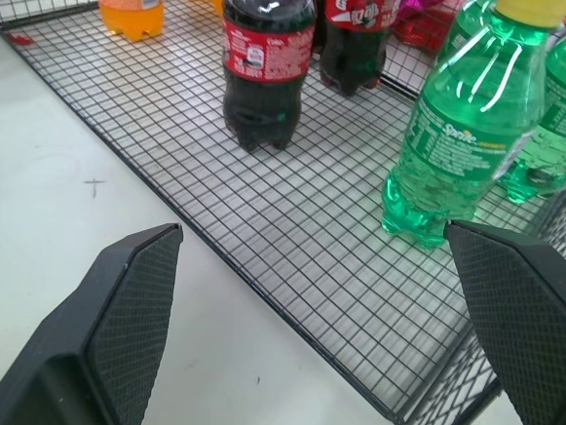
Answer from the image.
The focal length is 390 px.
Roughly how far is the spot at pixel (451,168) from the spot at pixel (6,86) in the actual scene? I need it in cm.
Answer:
37 centimetres or so.
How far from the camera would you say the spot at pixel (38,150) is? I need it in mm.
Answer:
It's about 286 millimetres away.
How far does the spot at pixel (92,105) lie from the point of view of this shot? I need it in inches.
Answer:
I'd estimate 13 inches.
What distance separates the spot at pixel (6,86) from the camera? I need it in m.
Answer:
Close to 0.33 metres.
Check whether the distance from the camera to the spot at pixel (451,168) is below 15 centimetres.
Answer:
No.
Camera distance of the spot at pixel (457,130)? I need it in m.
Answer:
Roughly 0.20 metres.
